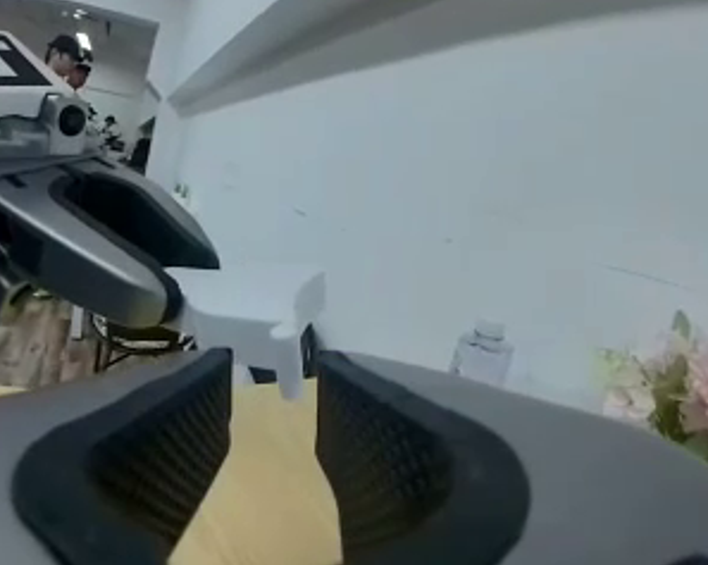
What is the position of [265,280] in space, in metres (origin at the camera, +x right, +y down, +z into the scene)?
(-0.036, 0.000, 0.149)

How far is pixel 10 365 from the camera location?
130.1 centimetres

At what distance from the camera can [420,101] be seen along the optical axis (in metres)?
0.556

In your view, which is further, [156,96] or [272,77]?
[156,96]

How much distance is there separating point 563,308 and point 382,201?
0.348 m

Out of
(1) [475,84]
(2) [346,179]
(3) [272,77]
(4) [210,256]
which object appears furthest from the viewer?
(3) [272,77]

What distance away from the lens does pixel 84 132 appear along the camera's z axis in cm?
15.1

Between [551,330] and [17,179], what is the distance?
497 millimetres

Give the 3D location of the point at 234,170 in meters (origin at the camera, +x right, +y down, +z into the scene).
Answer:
(-0.460, -0.426, 1.292)

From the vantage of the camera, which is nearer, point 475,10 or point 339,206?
point 475,10

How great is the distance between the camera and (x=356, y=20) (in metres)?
0.668

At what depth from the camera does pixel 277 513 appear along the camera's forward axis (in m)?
0.374

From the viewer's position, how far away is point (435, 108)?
53.3 centimetres

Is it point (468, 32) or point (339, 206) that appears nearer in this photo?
point (468, 32)

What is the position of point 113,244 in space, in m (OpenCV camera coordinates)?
(-0.099, -0.011, 0.128)

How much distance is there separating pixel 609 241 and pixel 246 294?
38.9 cm

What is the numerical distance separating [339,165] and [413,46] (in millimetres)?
289

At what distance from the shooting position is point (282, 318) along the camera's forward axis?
0.125 metres

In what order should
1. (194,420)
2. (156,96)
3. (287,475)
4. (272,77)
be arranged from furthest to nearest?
(156,96)
(272,77)
(287,475)
(194,420)

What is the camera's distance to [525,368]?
1.459 feet

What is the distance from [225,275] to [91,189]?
9.0 centimetres

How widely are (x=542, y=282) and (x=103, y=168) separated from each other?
0.454 meters

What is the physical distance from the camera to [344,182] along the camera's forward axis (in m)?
0.729
